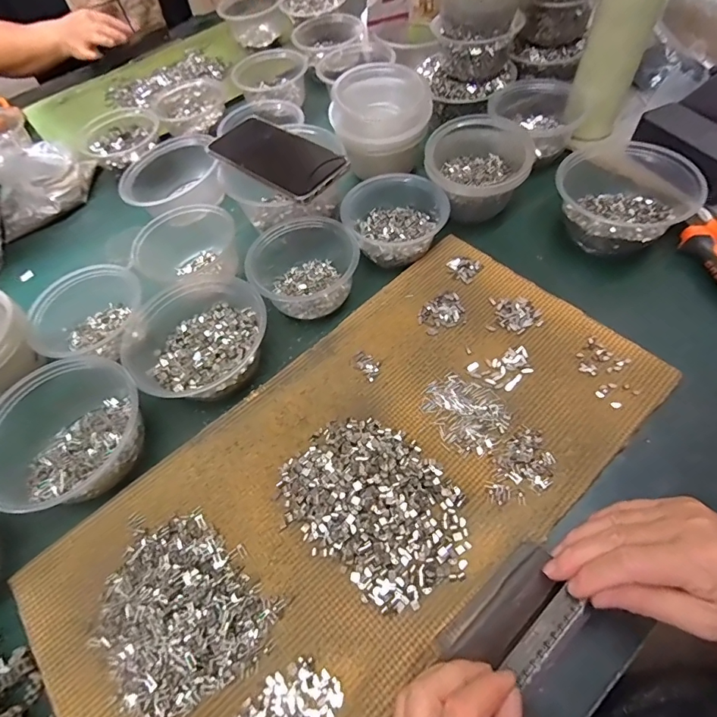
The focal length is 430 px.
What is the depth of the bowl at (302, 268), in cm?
45.7
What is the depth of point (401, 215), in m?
0.466
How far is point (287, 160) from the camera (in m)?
0.466
